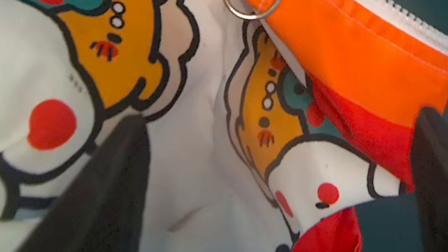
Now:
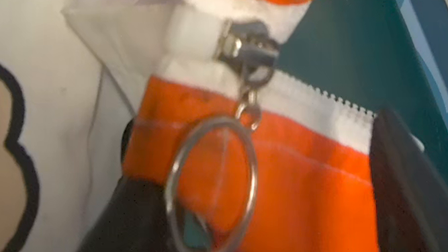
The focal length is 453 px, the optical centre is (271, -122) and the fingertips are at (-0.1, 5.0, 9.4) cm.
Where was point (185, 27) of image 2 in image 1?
out of view
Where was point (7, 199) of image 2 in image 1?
[182, 30]
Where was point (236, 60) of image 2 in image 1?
out of view
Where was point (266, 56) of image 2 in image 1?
out of view
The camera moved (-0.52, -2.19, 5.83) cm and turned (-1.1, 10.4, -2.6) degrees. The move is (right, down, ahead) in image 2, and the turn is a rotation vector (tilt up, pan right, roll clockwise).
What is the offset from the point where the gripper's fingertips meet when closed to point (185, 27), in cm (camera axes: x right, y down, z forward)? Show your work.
Same point in image 1: out of view, so can't triangulate
Depth by eye ≈ 8.6 cm
Right of the camera ≈ -1.7 cm
Down from the camera ≈ 2.7 cm
From the fingertips = (right, down, depth) - fingertips = (-1.7, 2.7, 8.6) - (-0.1, 5.0, 9.4) = (-1.6, -2.3, -0.8) cm
Between the fingers? no
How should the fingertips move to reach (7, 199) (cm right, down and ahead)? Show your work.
Same point in image 1: (182, 30)
Lens distortion: small
With the camera's turn undone = (182, 30) rotated by (1.1, -10.4, 2.6) degrees = (86, 22)
Shift in y = 22 - 199 = -177 px
Pixels from centre = 22 - (-122) = 144 px
Depth = (focal length × move down - pixels from centre × move ahead) / shift = (453 × (-2.19) - 144 × 5.83) / (-177) = (-992.07 - 839.52) / (-177) = -1831.59 / (-177) = 10.3 cm
Right of the camera ≈ -6.0 cm
Down from the camera ≈ 6.9 cm
From the fingertips = (right, down, depth) - fingertips = (-6.0, 6.9, 10.3) - (-0.1, 5.0, 9.4) = (-5.9, 1.9, 0.9) cm
Between the fingers? no
